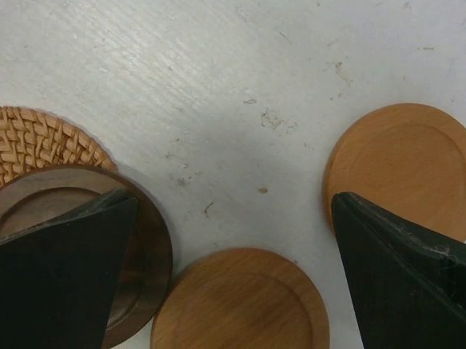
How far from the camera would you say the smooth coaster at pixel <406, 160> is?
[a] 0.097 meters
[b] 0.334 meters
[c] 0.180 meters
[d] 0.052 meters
c
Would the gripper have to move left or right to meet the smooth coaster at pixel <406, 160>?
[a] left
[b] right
b
